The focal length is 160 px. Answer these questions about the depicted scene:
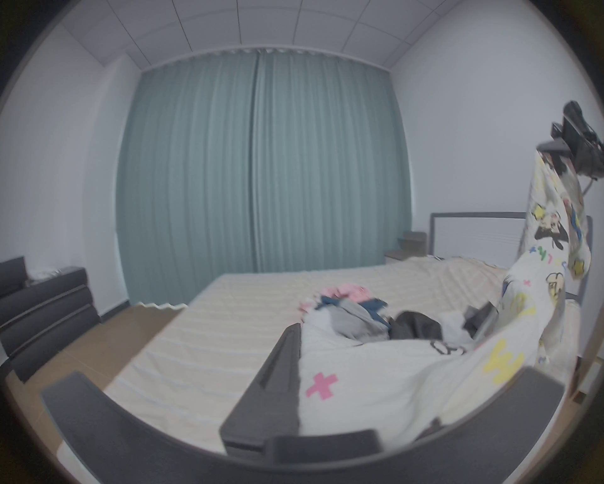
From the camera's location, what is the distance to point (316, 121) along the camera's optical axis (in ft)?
4.56

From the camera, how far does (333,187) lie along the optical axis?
1492 mm

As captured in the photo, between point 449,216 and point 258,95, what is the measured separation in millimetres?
2149

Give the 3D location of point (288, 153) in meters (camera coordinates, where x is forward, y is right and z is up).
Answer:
(1.388, -0.122, 0.809)

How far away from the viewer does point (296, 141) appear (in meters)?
1.38

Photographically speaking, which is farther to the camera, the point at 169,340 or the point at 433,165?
the point at 433,165

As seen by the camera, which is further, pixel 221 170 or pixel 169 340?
pixel 221 170

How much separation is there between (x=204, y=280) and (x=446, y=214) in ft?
7.83

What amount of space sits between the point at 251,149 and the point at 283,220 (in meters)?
0.71

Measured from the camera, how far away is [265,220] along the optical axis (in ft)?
4.68

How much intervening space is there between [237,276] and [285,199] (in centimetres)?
76.7

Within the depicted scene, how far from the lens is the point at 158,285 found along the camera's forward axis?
4.439ft

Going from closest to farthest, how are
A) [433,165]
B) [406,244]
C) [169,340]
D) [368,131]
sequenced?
1. [169,340]
2. [433,165]
3. [368,131]
4. [406,244]

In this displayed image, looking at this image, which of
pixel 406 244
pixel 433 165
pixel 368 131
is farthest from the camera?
pixel 406 244

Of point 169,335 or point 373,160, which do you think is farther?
point 373,160

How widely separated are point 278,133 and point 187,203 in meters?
1.07

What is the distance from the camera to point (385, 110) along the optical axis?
4.864ft

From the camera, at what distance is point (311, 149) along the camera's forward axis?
1416 mm

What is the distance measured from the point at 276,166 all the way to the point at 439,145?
5.241 feet

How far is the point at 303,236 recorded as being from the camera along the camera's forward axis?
1.50m

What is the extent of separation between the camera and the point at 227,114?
123.9 cm

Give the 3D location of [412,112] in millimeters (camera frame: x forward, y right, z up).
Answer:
(1336, 1276, 1486)

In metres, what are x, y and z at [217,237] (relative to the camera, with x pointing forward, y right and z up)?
(1.394, -0.769, 0.042)
